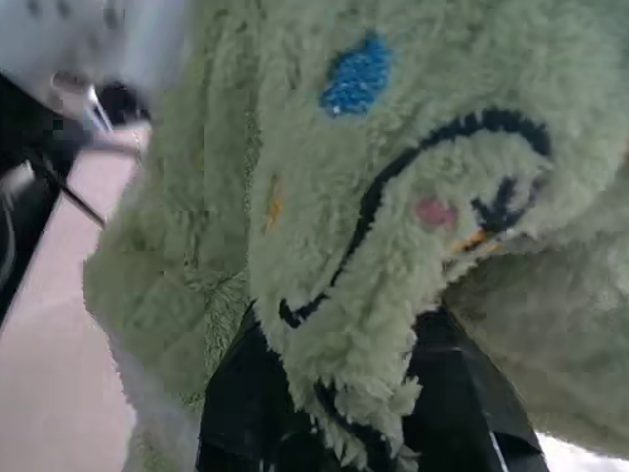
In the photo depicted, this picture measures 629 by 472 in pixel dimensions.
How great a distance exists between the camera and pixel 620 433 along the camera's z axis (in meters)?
0.094

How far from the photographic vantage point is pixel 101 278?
105 millimetres

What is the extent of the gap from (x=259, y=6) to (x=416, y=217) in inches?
1.75

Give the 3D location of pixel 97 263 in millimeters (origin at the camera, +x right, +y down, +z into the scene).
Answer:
(-48, 6, 108)

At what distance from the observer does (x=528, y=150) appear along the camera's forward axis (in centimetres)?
5.4

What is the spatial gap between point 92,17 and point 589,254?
173 millimetres

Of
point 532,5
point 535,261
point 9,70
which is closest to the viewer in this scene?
point 532,5

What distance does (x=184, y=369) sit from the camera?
0.323ft

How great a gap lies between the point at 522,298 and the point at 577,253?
12 millimetres

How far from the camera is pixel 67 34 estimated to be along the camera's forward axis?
171mm

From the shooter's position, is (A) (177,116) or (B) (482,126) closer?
(B) (482,126)

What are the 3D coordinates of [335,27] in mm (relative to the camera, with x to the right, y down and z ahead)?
(2, -25, 59)

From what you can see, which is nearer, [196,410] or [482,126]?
[482,126]

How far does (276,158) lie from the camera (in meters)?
0.063

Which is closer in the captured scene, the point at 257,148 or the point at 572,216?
the point at 572,216

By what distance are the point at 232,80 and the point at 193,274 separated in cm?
3.9

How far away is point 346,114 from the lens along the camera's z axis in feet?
0.185

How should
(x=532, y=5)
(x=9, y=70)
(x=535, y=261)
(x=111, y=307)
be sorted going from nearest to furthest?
(x=532, y=5) → (x=535, y=261) → (x=111, y=307) → (x=9, y=70)

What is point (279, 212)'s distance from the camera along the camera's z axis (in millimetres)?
62

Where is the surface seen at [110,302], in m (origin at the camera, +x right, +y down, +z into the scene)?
(-0.043, 0.014, 0.103)

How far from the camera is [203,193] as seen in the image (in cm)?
9.3

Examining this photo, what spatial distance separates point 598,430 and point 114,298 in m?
0.099

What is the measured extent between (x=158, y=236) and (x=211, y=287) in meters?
0.016
